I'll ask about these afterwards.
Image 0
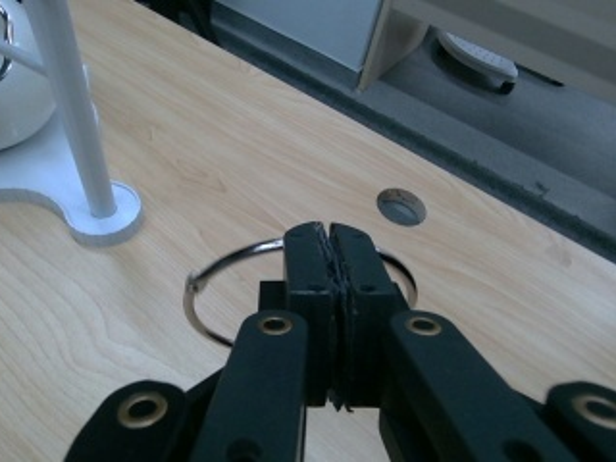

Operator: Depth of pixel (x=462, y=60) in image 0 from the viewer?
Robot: Depth: 181.0 cm.
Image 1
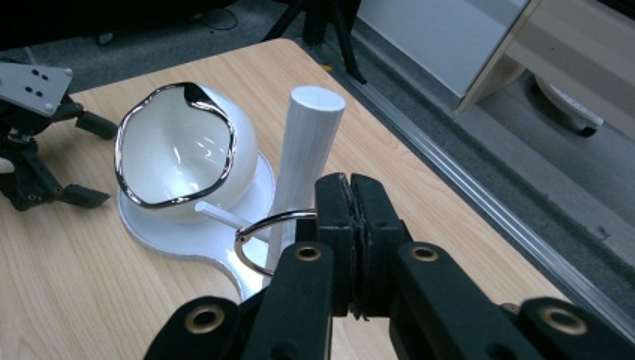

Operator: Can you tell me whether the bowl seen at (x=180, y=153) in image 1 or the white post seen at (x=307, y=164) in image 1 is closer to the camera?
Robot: The white post, it seems.
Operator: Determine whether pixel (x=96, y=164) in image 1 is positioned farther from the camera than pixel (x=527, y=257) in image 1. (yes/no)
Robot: no
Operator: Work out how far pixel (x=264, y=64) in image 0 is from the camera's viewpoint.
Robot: It's about 165.8 cm away.
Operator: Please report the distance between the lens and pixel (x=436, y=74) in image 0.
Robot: I'd say 183.8 cm.
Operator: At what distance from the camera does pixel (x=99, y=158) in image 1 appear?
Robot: Maybe 38.5 cm.
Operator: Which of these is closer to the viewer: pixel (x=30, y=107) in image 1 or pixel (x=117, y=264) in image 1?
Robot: Pixel (x=30, y=107) in image 1.
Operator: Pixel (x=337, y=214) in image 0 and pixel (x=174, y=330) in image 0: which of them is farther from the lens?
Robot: Pixel (x=337, y=214) in image 0 is further.
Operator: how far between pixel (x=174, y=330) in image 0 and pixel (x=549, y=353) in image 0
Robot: Approximately 29.1 cm.
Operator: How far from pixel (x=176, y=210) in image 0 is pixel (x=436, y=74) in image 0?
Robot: Looks like 175.2 cm.
